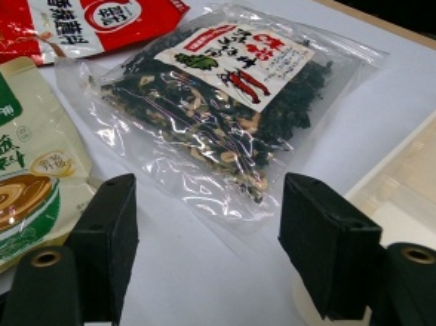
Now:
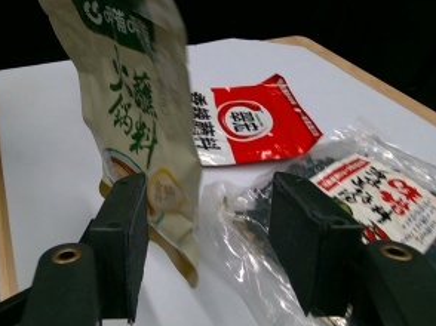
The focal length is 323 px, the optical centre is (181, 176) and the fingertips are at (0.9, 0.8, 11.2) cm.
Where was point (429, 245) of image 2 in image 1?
[289, 79]
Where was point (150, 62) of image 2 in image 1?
out of view
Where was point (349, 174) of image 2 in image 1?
[215, 36]
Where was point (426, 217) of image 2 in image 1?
[288, 59]
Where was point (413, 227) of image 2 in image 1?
[276, 68]
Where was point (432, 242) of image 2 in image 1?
[292, 77]
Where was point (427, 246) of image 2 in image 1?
[288, 80]
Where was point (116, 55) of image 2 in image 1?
out of view
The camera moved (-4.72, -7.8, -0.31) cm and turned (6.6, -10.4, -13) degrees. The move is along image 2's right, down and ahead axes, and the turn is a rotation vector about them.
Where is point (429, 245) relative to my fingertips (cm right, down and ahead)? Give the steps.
Same point in image 1: (289, 79)
Lens distortion: small
Corrected for the turn = (289, 79) rotated by (-6.6, 10.4, 13) degrees = (372, 147)
Shift in y = 147 - 245 = -98 px
Pixels from centre = 147 - 176 = -29 px
Depth = (focal length · move down - pixels from centre · move ahead) / shift = (323 · (-7.8) - (-29) · (-0.31)) / (-98) = (-2519.4 - 8.99) / (-98) = -2528.39 / (-98) = 25.8 cm
Right of the camera ≈ 20.1 cm
Down from the camera ≈ 5.6 cm
From the fingertips = (right, down, depth) - fingertips = (20.1, 5.6, 25.8) - (0.9, 0.8, 11.2) = (19.2, 4.8, 14.6) cm
Is that point where the fingertips would close? no
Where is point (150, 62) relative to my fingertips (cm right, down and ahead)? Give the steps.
Same point in image 1: out of view, so can't triangulate
Estimated depth ≈ 13.7 cm
Right of the camera = (x - centre x) · depth / focal length = (150 - 181) · 13.7 / 323 = -1.3 cm
Down from the camera = (y - centre y) · depth / focal length = (62 - 176) · 13.7 / 323 = -4.8 cm
From the fingertips = (right, down, depth) - fingertips = (-1.3, -4.8, 13.7) - (0.9, 0.8, 11.2) = (-2.2, -5.6, 2.5) cm
Is that point where the fingertips would close? no
